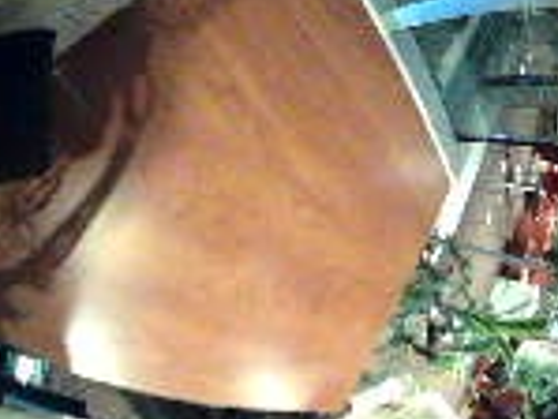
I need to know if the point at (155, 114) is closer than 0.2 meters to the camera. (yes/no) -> no
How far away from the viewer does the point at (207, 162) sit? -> It's 0.308 meters away.
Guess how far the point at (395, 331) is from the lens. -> Roughly 0.949 meters from the viewpoint.
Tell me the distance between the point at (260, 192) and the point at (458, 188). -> I get 1.215 meters.
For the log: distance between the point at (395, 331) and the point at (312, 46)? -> About 0.994 meters, straight-line.
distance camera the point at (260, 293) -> I'd estimate 0.369 meters.
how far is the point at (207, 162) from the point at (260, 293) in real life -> Roughly 0.179 meters in a straight line.
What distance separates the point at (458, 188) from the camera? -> Somewhere near 1.176 meters.
